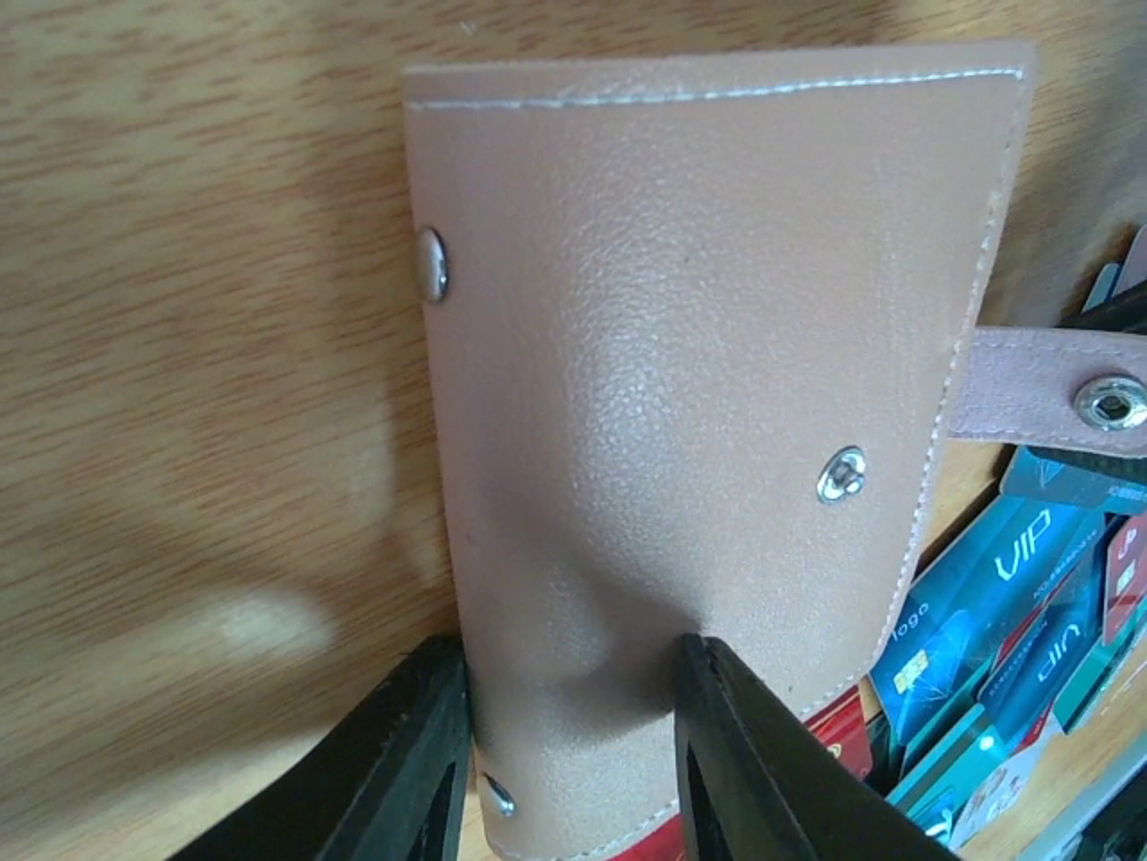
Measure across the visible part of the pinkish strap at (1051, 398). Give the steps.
Physical span ≈ 2.0 cm
Edges: (1047, 446), (1059, 329)
Span in pixels = sqrt((1059 - 1047)^2 + (446 - 329)^2) = 118 px
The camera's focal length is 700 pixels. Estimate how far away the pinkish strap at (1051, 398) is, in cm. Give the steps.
Distance = focal length * physical span / span in pixels = 700 * 2.0 / 118 = 11.9 cm
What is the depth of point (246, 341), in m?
0.067
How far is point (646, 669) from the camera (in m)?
0.090
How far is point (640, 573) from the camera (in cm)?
8.1
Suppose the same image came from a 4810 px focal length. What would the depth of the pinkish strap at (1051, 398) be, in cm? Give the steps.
Distance = focal length * physical span / span in pixels = 4810 * 2.0 / 118 = 81.5 cm
